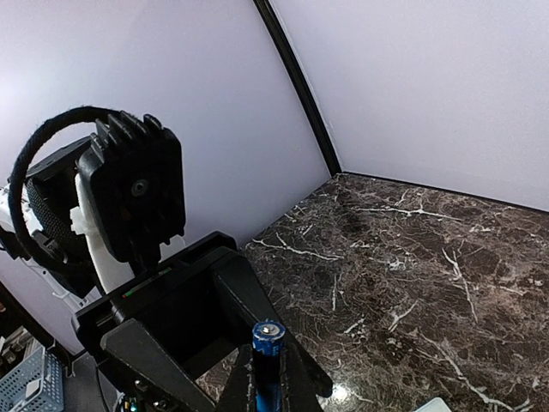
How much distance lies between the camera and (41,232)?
0.782 ft

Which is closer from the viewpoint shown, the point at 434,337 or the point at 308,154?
the point at 434,337

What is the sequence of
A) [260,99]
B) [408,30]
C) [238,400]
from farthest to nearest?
[260,99]
[408,30]
[238,400]

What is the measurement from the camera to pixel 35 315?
0.58 m

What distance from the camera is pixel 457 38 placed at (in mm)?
394

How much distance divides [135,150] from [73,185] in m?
0.11

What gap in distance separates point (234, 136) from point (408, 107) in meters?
0.45

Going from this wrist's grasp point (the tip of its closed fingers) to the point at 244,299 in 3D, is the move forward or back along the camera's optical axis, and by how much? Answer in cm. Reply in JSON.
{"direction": "forward", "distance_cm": 3.5}

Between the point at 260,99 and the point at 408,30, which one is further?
the point at 260,99

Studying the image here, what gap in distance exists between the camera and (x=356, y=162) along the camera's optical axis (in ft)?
2.83

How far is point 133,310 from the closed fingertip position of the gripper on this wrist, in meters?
0.07

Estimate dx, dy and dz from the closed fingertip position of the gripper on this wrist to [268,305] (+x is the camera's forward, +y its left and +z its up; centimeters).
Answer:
(3.4, -0.1, 0.8)

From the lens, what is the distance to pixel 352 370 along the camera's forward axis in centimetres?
36.7

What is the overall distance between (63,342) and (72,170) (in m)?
0.76

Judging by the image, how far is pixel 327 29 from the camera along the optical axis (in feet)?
2.09

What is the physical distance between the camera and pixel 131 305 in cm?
12.3

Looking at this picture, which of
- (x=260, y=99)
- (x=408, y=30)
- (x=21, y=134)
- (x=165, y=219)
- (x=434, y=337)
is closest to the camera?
(x=165, y=219)

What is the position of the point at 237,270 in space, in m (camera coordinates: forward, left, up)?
(0.142, 0.014, -0.031)

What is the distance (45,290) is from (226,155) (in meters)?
0.61

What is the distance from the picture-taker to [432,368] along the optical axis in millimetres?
308

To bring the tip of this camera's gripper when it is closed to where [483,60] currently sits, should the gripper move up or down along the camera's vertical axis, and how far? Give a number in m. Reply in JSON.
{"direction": "up", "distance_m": 0.311}

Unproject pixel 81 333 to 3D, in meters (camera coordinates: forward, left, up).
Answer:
(0.113, 0.089, -0.060)

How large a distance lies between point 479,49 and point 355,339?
538 millimetres

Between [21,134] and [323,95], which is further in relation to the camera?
[323,95]

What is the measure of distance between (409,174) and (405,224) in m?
0.19

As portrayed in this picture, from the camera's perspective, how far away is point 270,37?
0.78m

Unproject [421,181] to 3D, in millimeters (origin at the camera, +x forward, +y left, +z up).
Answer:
(667, -389, 64)
